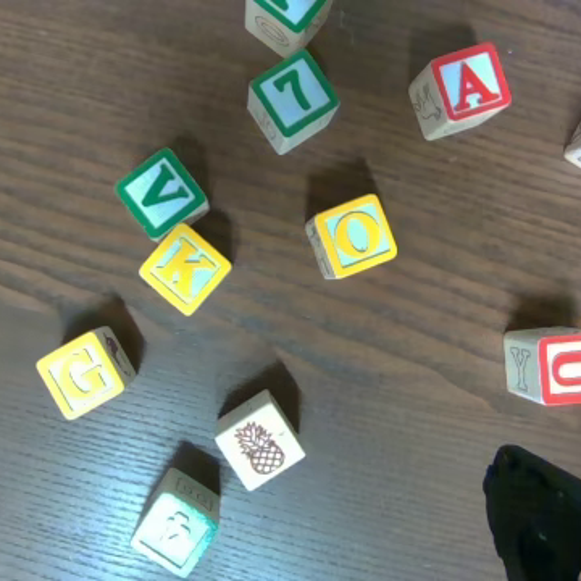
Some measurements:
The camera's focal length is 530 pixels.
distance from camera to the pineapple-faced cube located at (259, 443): 22.8 centimeters.
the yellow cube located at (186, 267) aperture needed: 3.1 centimeters.
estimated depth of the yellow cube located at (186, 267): 22.8 centimeters.
